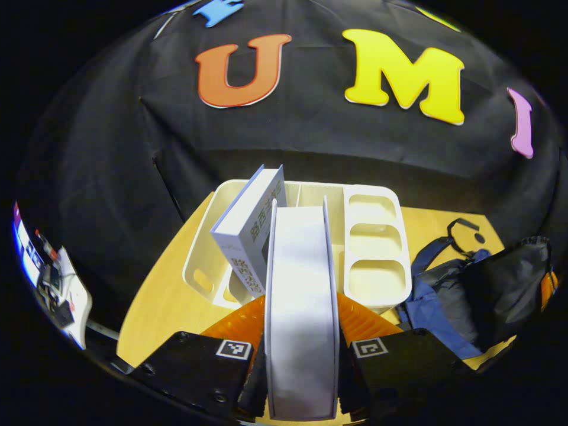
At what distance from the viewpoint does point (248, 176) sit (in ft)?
1.941

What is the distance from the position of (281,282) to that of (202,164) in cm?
61.8

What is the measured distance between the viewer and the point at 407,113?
337 millimetres

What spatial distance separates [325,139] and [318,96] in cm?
13.8

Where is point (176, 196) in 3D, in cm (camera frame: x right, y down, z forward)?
(-48.0, -8.5, 73.0)

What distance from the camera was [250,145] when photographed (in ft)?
1.680

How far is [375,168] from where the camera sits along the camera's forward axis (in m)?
0.470

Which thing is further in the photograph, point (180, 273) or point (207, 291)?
point (180, 273)

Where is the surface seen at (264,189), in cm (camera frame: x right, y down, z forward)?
(-2.5, -3.3, 22.9)

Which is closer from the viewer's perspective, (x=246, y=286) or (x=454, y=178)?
(x=246, y=286)

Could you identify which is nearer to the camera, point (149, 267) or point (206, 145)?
point (206, 145)

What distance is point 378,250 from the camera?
25.2 centimetres

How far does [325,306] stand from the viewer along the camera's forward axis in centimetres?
10.4

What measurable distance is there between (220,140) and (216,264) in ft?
1.357

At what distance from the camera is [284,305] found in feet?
0.356

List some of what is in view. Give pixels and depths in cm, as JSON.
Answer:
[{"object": "wood table", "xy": [162, 302], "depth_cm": 32.5}, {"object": "white book", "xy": [300, 284], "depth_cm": 11.9}, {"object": "white shelf", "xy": [375, 236], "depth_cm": 27.4}]

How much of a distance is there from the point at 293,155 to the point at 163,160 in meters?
0.525

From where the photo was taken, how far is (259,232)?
0.718ft
